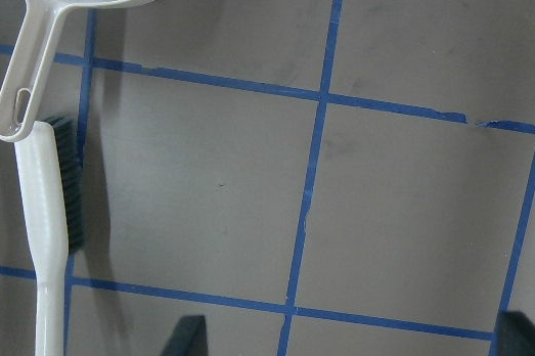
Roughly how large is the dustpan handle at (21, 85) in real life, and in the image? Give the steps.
Real size: about 12.5 cm
Edge pixels: (5, 140), (47, 1)
Size in pixels = sqrt((47 - 5)^2 + (140 - 1)^2) = 145 px
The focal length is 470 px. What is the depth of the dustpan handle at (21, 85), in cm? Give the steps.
Depth = focal length * real size / size in pixels = 470 * 12.5 / 145 = 40.5 cm
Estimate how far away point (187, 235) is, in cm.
51.2
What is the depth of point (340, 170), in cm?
50.4
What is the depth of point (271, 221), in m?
0.511
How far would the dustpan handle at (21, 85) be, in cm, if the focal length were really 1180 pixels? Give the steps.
Depth = focal length * real size / size in pixels = 1180 * 12.5 / 145 = 101.7 cm
